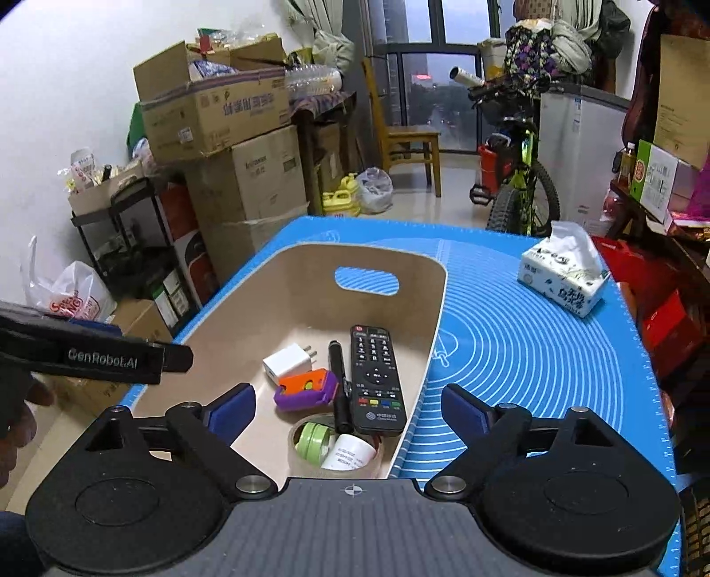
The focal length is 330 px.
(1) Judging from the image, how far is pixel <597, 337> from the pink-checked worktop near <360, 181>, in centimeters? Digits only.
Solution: can't see any pink-checked worktop
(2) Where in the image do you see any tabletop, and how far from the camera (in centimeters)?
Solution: <533, 355>, 37.3 centimeters
